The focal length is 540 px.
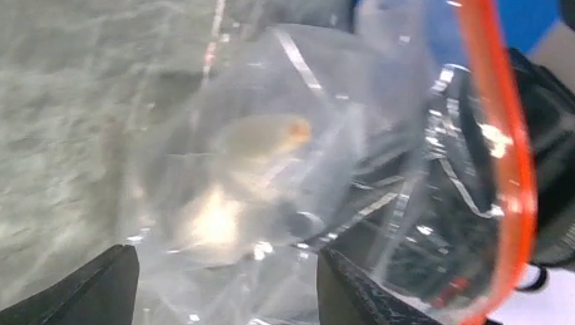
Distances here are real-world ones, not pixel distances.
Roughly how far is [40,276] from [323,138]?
0.121 metres

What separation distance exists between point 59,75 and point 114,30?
27mm

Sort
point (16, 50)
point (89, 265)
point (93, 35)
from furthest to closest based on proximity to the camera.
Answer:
point (93, 35)
point (16, 50)
point (89, 265)

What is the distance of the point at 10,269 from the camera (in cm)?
17.4

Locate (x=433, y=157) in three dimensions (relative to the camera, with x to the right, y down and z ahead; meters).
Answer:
(0.055, -0.002, 0.211)

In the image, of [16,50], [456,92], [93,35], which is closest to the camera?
[16,50]

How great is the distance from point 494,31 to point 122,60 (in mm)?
129

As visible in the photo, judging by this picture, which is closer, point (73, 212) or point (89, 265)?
point (89, 265)

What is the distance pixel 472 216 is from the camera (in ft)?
0.689

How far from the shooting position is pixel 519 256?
212 millimetres

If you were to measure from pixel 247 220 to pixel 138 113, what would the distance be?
0.062 metres

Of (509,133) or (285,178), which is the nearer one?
(509,133)

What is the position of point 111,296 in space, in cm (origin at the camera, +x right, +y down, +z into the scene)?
(-4.0, 3.0, 11.8)

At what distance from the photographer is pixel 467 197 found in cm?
20.8

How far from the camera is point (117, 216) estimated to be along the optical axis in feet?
0.702

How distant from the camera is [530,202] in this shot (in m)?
0.199

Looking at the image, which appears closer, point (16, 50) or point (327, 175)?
point (16, 50)

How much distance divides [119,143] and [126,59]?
32mm

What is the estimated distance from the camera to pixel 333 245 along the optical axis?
0.226m

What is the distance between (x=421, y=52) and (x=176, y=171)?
0.108 metres

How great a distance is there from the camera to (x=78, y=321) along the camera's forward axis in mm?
95

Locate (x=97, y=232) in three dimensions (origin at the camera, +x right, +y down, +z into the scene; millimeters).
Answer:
(-75, 27, 206)

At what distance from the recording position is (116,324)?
0.121m
